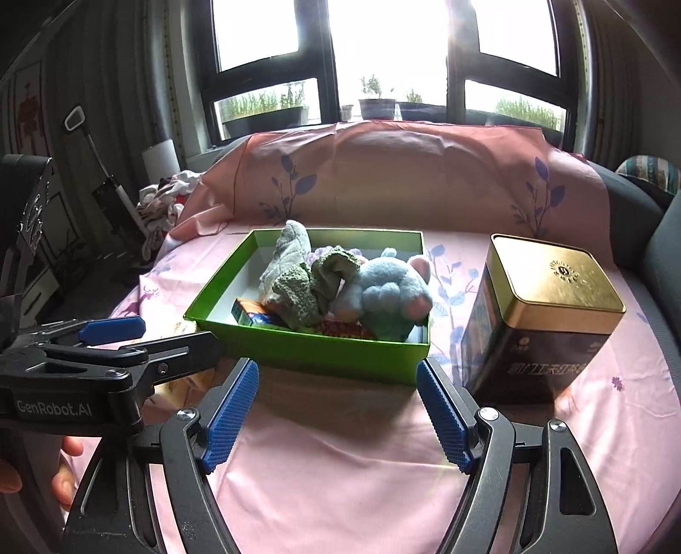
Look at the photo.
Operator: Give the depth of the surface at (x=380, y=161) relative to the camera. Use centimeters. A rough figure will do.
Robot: 52 centimeters.
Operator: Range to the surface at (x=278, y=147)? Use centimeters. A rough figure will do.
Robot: 57 centimeters.
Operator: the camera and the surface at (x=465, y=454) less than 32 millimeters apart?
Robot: No.
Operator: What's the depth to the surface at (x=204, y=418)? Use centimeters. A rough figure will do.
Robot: 7 centimeters.
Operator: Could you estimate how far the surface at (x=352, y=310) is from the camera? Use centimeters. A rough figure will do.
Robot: 24 centimeters.
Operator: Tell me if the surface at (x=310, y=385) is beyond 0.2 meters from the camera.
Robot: Yes.
